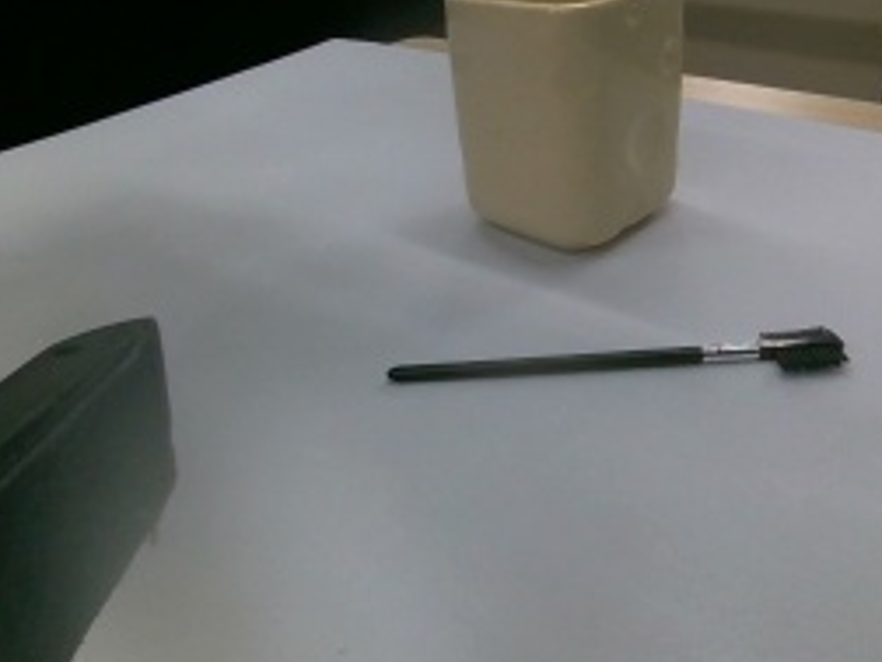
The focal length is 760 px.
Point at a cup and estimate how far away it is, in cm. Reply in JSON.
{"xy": [568, 99], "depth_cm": 29.8}
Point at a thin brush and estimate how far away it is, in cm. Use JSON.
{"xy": [614, 359], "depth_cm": 27.4}
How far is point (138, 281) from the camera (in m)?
0.364
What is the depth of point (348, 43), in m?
0.709
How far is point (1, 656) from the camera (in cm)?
5.9
